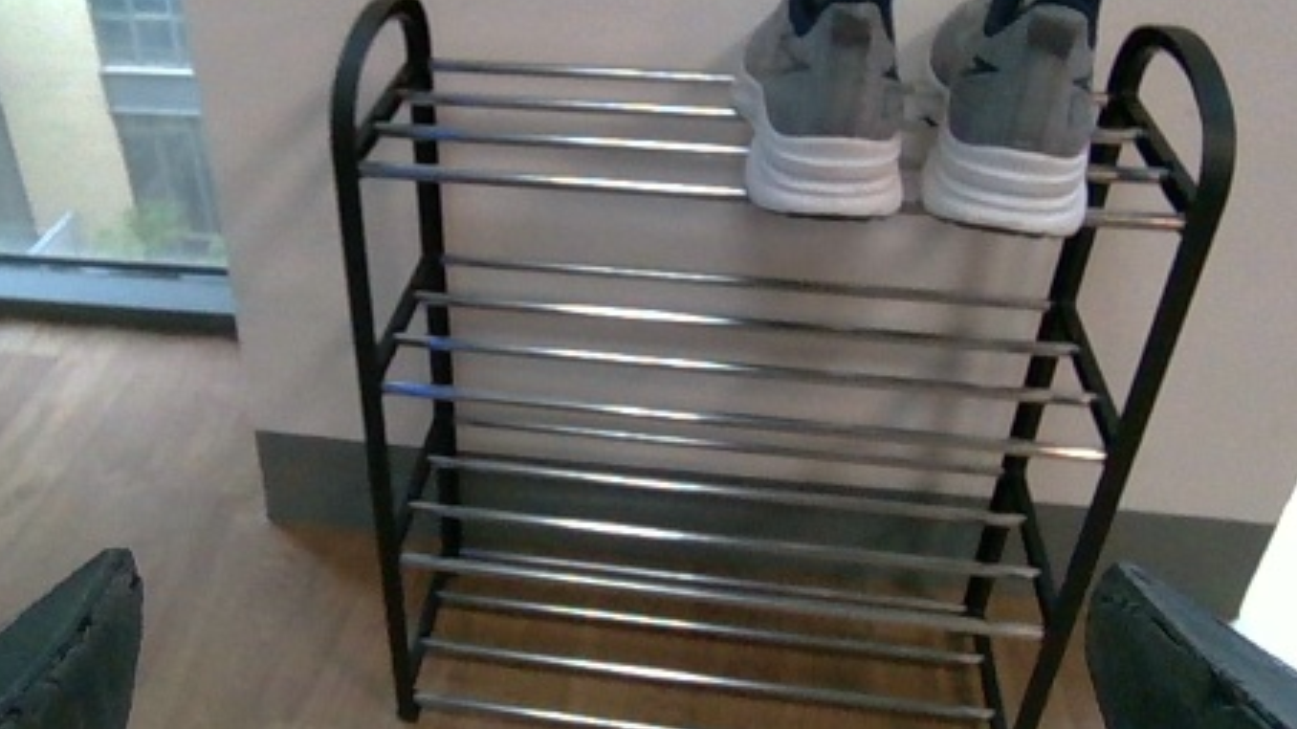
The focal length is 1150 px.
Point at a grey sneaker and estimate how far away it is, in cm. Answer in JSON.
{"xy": [819, 93], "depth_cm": 62.3}
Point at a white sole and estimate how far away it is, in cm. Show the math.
Pixel: (977, 185)
Endpoints: (926, 170), (1087, 200)
Apparent size = √((1087 - 926)² + (200 - 170)²) = 164 px
Real size ≈ 8.4 cm
Depth = focal length · real size / apparent size = 1150 · 8.4 / 164 = 58.9 cm
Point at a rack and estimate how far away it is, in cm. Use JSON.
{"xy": [698, 506], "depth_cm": 98.8}
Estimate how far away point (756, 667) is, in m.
0.993
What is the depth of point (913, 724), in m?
0.959
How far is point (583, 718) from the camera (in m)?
0.954
